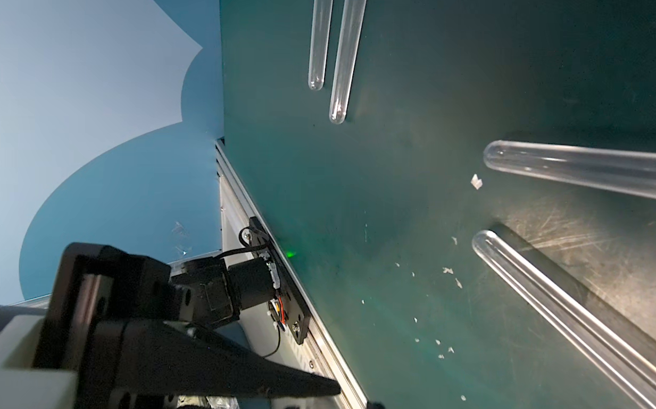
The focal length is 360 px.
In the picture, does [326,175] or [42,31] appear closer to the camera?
[326,175]

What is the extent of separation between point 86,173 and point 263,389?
651 millimetres

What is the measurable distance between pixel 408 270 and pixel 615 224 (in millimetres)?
137

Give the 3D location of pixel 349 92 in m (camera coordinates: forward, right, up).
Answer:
(0.291, 0.017, 0.083)

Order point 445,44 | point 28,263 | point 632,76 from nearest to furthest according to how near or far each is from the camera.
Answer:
point 632,76
point 445,44
point 28,263

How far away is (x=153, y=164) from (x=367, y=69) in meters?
0.540

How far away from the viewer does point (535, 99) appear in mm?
167

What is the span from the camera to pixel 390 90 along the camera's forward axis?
0.250 metres

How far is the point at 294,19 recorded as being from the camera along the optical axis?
35.0cm

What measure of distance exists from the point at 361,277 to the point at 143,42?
0.482m

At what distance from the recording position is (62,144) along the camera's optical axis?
0.588 m

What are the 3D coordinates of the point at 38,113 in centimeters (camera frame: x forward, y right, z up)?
(54.9, -44.1, 12.8)

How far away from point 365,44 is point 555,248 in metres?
0.178

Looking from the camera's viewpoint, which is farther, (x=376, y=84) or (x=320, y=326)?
(x=320, y=326)

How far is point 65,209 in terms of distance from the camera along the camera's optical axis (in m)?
0.645

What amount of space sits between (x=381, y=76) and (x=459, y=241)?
0.390ft

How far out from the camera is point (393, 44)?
24.0 cm

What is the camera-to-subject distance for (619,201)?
14.4cm

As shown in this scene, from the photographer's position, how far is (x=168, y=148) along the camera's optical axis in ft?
2.196

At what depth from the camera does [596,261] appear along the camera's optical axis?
155 millimetres

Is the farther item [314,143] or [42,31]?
[42,31]

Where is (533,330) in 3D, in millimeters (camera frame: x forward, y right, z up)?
(185, 108, -62)

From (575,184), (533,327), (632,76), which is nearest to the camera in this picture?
(632,76)
